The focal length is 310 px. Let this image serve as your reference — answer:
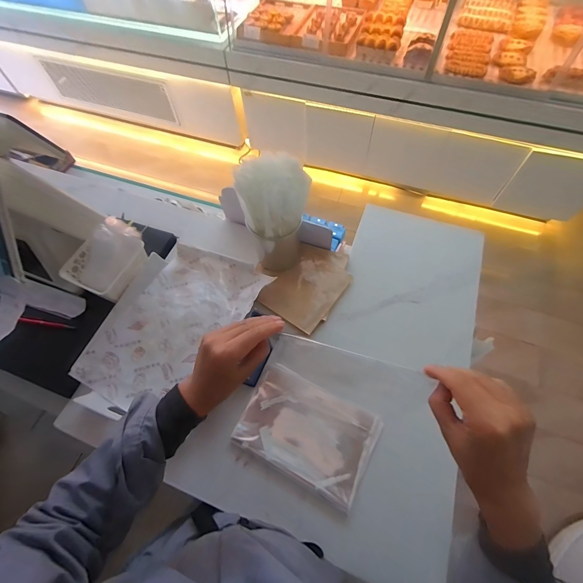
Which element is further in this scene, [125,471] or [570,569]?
[570,569]

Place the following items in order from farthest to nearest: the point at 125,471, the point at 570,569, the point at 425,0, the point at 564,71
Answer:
the point at 425,0
the point at 564,71
the point at 570,569
the point at 125,471

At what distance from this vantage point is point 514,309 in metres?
1.716

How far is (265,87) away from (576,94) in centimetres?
151.2

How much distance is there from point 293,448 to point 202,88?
6.899 feet

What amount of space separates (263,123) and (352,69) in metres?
0.713

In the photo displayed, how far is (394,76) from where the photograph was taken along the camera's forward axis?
1496 millimetres

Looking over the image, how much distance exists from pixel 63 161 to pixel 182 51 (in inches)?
42.60

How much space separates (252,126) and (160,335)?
188.8cm

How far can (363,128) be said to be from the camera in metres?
1.793

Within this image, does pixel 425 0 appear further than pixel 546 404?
Yes

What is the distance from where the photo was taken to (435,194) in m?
1.964

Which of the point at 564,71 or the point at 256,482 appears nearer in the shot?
the point at 256,482

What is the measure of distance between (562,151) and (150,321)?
6.548ft

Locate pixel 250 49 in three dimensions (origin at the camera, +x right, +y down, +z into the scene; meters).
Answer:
(-0.220, -1.299, 1.641)

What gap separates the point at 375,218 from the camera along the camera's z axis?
2.620ft

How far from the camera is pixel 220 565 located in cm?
35.0

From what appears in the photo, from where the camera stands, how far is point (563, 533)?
117.9 centimetres

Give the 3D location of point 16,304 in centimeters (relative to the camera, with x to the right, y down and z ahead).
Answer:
(-42.5, 2.1, 47.3)

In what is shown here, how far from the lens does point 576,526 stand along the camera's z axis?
3.816 ft

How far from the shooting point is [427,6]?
5.467 feet

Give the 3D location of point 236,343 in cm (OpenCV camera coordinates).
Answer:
(-6.0, 5.7, 33.5)

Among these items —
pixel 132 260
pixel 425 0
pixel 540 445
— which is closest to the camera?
pixel 132 260
